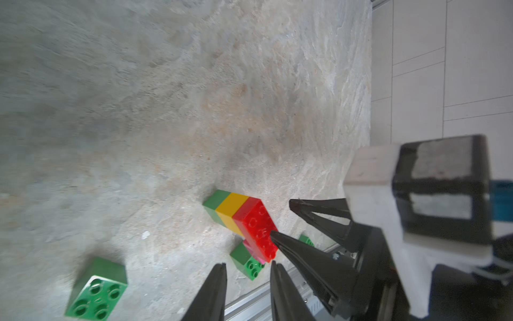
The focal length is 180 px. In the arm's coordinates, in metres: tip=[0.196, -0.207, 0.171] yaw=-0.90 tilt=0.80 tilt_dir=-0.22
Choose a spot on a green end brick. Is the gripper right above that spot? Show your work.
Green end brick: at (98, 289)
Where the gripper would land: (167, 213)
Gap right in the picture ≈ -0.064 m
Gap up in the picture ≈ -0.045 m
Picture right, in the arm's axes = (cos(yaw), sin(yaw)) = (cos(-0.90), sin(-0.90)) = (0.622, -0.783)
Picture up, in the arm's axes = (-sin(yaw), cos(yaw)) = (0.783, 0.622)
Move = gap right × picture right + gap up × picture up = -0.064 × (0.622, -0.783) + (-0.045) × (0.783, 0.622) = (-0.075, 0.022) m
Goal = tip + move = (0.196, -0.207) + (-0.075, 0.022) = (0.121, -0.185) m
Length of the move = √((-0.075)² + 0.022²) = 0.078 m
Lined up (within 0.02 m)? 0.078 ≥ 0.02, so no
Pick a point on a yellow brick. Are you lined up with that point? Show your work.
Yellow brick: at (232, 203)
Where the gripper would land: (167, 213)
Gap right in the picture ≈ 0.059 m
Gap up in the picture ≈ 0.012 m
Picture right, in the arm's axes = (cos(yaw), sin(yaw)) = (cos(-0.90), sin(-0.90)) = (0.622, -0.783)
Picture up, in the arm's axes = (-sin(yaw), cos(yaw)) = (0.783, 0.622)
Move = gap right × picture right + gap up × picture up = 0.059 × (0.622, -0.783) + 0.012 × (0.783, 0.622) = (0.046, -0.039) m
Goal = tip + move = (0.196, -0.207) + (0.046, -0.039) = (0.242, -0.246) m
Length of the move = √(0.046² + (-0.039)²) = 0.060 m
Lined up (within 0.02 m)? 0.060 ≥ 0.02, so no
